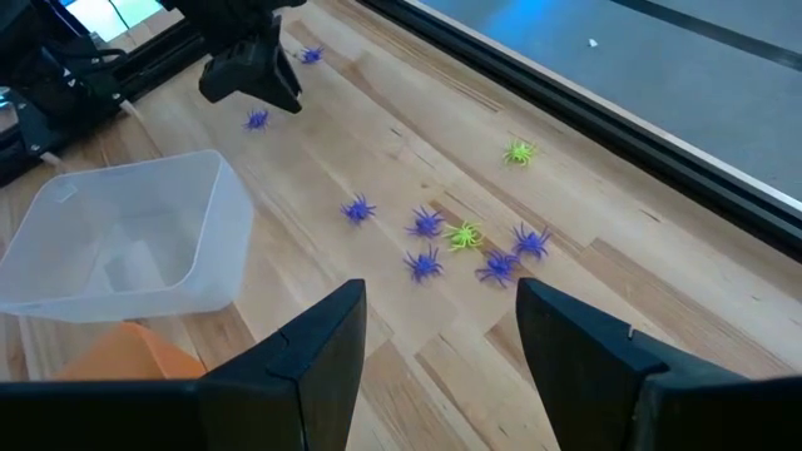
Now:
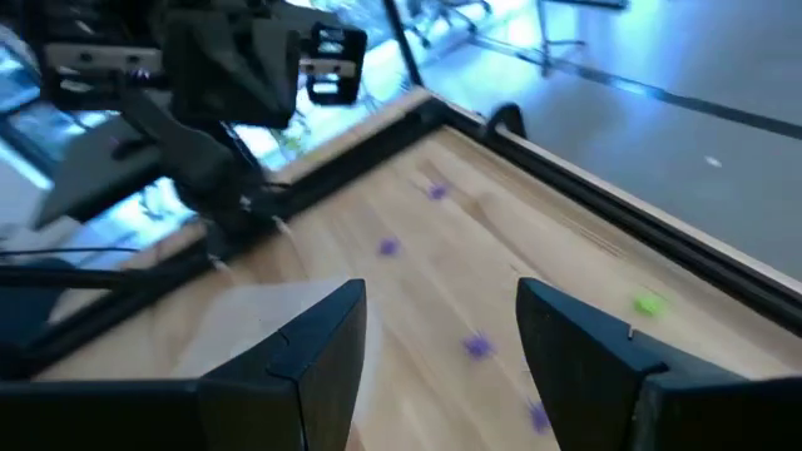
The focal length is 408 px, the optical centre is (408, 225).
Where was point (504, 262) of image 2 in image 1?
[384, 126]
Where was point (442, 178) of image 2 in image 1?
[315, 40]
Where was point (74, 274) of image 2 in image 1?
out of view
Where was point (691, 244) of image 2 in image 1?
[560, 92]
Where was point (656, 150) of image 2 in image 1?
[543, 31]
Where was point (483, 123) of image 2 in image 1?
out of view
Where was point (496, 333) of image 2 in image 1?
[375, 196]
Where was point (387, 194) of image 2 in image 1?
hidden
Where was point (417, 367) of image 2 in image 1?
[295, 238]
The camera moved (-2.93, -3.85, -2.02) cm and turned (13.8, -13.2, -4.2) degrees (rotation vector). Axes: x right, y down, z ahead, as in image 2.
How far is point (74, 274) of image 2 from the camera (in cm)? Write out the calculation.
Match in image 1: out of view, so can't triangulate
Depth by eye: about 54.0 cm
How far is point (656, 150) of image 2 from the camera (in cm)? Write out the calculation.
Match in image 1: (543, 31)
Lens distortion: small
Without the rotation = (543, 31) rotated by (-13.8, 13.2, 4.2) degrees = (653, 141)
Shift in y = 141 - 150 = -9 px, too small to triangulate
Depth by eye: about 166.8 cm
